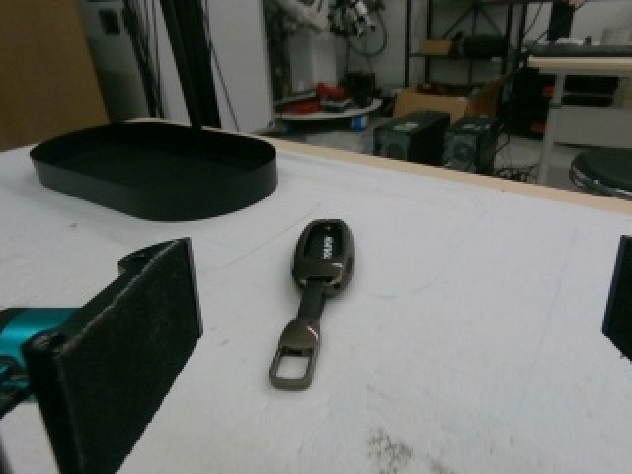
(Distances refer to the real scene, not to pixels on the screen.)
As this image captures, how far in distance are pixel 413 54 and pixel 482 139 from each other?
1.702m

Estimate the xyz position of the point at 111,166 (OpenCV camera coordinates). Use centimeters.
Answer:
(-23.4, -8.1, 51.7)

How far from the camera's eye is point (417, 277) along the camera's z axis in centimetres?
27.6

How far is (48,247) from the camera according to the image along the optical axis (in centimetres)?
35.2

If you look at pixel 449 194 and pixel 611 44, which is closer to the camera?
pixel 449 194

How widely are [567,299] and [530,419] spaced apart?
0.097 metres

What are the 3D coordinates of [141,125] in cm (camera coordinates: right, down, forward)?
(-22.3, -14.4, 57.2)

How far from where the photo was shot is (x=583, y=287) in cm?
25.1

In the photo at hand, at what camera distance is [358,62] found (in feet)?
11.509

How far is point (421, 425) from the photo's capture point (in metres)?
0.180

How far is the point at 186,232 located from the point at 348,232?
0.139 m

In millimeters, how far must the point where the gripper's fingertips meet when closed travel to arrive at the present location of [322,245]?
178

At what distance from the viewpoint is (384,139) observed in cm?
167.3

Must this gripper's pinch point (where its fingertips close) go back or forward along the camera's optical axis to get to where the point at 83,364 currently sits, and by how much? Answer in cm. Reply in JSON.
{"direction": "back", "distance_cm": 5.6}

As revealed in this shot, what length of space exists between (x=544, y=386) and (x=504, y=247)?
5.10 inches

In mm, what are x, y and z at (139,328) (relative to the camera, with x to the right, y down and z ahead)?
(-27, 14, 69)

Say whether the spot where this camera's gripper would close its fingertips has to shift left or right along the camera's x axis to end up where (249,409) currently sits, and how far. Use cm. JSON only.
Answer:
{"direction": "left", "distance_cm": 4.9}

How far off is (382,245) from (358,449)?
16.6 cm

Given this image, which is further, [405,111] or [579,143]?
[405,111]

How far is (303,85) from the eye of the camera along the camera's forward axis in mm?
3254

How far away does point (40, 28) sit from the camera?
1691 mm

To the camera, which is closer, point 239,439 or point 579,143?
point 239,439

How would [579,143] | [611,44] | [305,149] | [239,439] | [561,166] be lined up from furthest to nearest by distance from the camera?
[561,166] → [579,143] → [611,44] → [305,149] → [239,439]

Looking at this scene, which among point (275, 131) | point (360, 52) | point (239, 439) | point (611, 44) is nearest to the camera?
point (239, 439)

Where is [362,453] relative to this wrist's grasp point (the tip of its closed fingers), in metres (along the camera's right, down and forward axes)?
(0.000, 0.081, 0.060)

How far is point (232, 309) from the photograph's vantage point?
0.263m

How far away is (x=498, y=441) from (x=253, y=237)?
22.7cm
